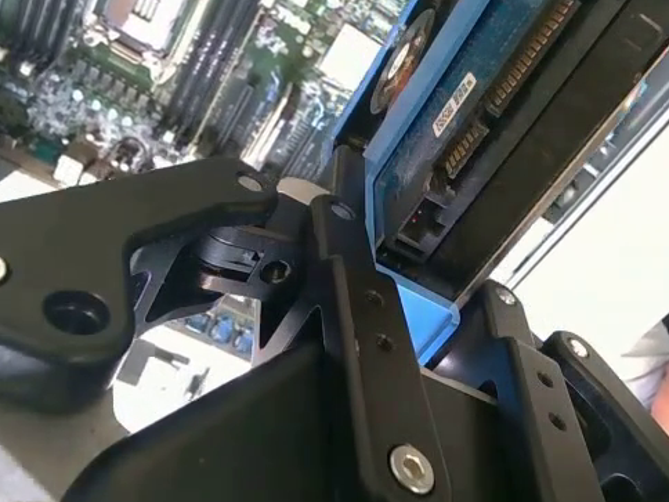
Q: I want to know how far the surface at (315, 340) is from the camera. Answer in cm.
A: 8.8 cm.
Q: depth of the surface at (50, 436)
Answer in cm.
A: 6.6 cm.
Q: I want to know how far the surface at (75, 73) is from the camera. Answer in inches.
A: 17.6 in.
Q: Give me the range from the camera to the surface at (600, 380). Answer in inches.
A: 4.1 in.
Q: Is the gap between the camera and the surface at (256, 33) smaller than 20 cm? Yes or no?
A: No.
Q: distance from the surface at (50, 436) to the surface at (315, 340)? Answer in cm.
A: 3.8 cm.
